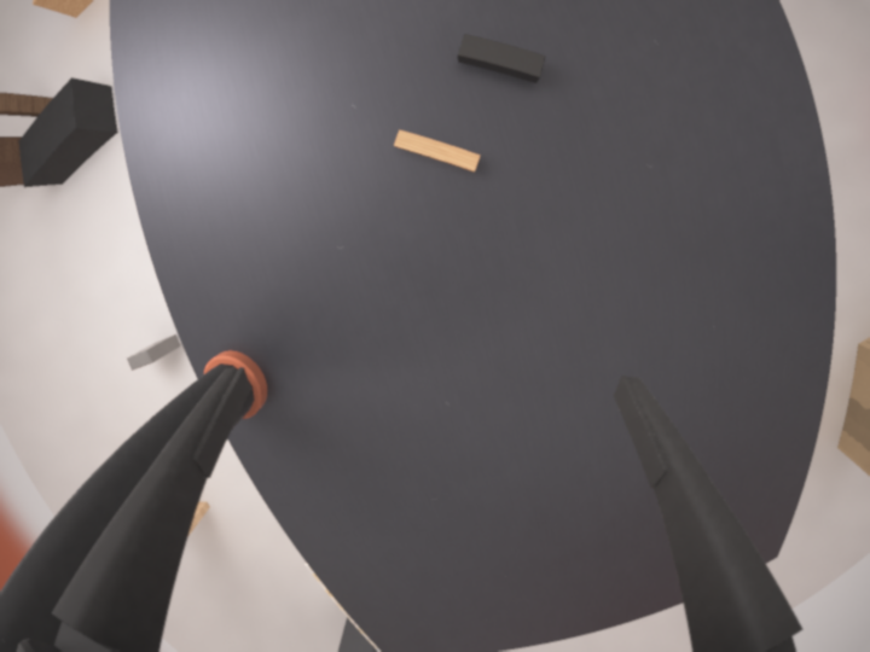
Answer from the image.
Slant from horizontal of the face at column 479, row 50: 0 deg
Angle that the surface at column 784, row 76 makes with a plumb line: 90 deg
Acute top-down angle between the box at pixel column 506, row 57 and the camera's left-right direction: 15 deg
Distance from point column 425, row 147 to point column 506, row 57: 12.5 cm
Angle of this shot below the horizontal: 72 deg
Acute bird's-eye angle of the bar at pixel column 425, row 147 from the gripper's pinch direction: 17 deg
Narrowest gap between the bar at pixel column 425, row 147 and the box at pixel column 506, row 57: 9.2 cm
